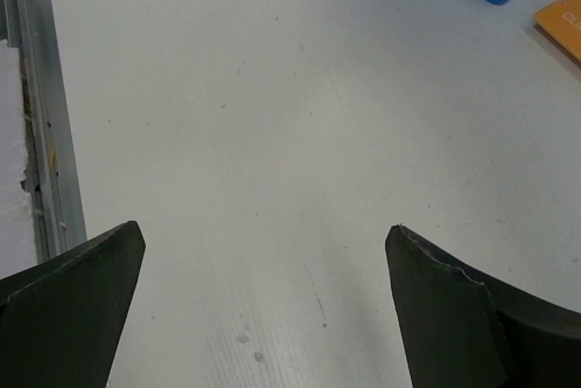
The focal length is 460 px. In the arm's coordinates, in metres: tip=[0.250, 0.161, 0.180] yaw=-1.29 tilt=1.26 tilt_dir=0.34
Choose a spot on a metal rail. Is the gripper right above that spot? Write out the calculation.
Metal rail: at (39, 132)
Going straight down, the gripper lands at: (321, 300)
Error right in the image ≈ -0.253 m
Error up in the image ≈ 0.153 m
Image right, in the arm's axes = (cos(yaw), sin(yaw)) = (cos(-1.29), sin(-1.29)) = (0.277, -0.961)
Image up, in the arm's axes = (-sin(yaw), cos(yaw)) = (0.961, 0.277)
Move = error right · image right + error up · image up = -0.253 · (0.277, -0.961) + 0.153 · (0.961, 0.277) = (0.077, 0.286) m
New position = tip + move = (0.250, 0.161) + (0.077, 0.286) = (0.327, 0.447) m
Length of the move = √(0.077² + 0.286²) = 0.296 m
Lined up (within 0.02 m)? 0.296 ≥ 0.02, so no
